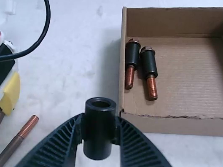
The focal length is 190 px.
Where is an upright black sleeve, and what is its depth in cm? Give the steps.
Pixel: (100, 132)
Endpoints: (98, 97), (98, 159)
Span in the image = 159 - 97 = 62 px
Physical span ≈ 4.2 cm
Distance from the camera = focal length · physical span / span in the image = 190 · 4.2 / 62 = 12.9 cm
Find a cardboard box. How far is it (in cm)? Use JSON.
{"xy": [176, 119], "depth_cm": 17.3}
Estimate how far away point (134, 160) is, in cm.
8.9
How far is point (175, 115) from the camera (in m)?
0.22
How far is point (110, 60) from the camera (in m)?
0.27
